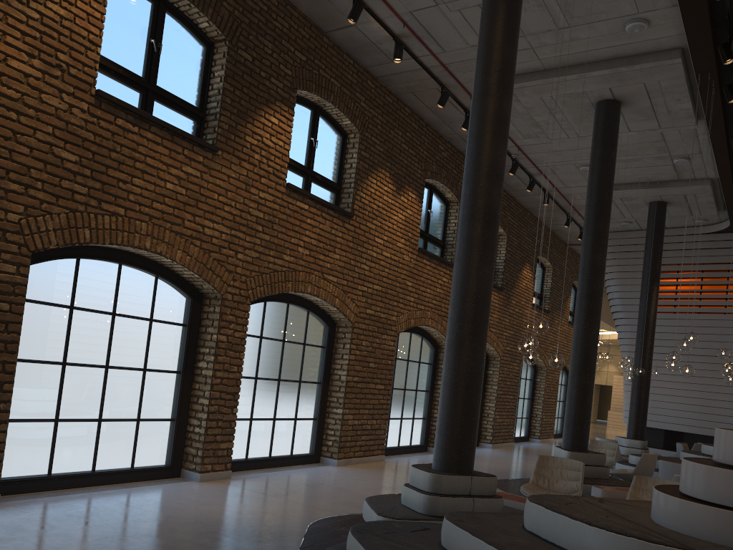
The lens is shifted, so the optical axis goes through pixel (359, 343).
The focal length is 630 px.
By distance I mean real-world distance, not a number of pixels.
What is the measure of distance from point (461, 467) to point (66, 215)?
428 centimetres

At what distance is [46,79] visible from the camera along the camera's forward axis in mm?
5581

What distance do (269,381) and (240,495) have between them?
2286 mm

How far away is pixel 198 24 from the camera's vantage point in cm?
721

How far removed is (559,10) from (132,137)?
5285 mm

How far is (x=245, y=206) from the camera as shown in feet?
25.5

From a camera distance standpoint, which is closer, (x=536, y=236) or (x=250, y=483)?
(x=250, y=483)

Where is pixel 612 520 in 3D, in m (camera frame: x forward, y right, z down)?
(3.19, 1.28, 0.89)

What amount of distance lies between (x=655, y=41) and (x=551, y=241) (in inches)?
407

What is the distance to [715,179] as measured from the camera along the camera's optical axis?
12681 millimetres

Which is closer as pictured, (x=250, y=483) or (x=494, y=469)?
(x=250, y=483)

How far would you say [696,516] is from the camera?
3.01 metres

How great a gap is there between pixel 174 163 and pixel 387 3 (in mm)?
3500

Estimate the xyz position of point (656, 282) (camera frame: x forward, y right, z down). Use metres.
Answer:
(13.91, 6.54, -1.34)

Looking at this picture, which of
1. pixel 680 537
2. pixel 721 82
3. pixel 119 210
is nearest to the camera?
pixel 680 537

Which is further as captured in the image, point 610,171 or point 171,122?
point 610,171

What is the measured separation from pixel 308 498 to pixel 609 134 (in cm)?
694

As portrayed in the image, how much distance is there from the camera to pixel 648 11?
24.6ft

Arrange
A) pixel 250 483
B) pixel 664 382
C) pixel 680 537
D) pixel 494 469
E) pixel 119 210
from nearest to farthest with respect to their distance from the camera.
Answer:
1. pixel 680 537
2. pixel 119 210
3. pixel 250 483
4. pixel 494 469
5. pixel 664 382

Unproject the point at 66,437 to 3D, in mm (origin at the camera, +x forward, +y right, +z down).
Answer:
(6389, -2966, 957)

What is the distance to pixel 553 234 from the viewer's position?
1836cm

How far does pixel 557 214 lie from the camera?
1644 cm

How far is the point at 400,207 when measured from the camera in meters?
10.9
